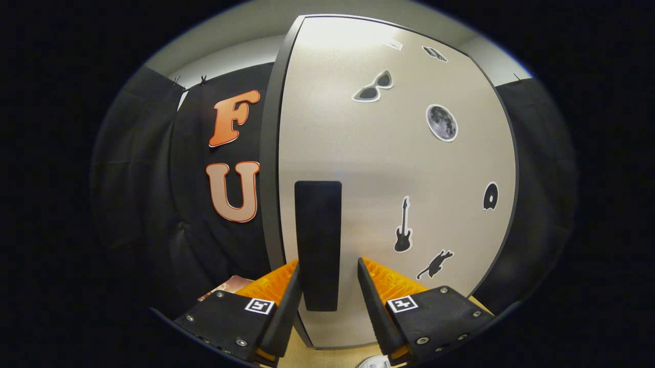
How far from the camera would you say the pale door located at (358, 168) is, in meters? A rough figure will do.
0.13 meters

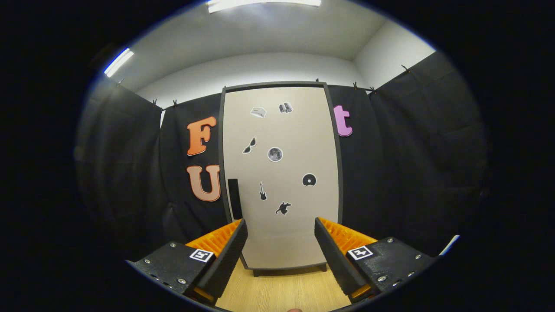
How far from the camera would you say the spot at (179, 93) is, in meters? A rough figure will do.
1.06 meters

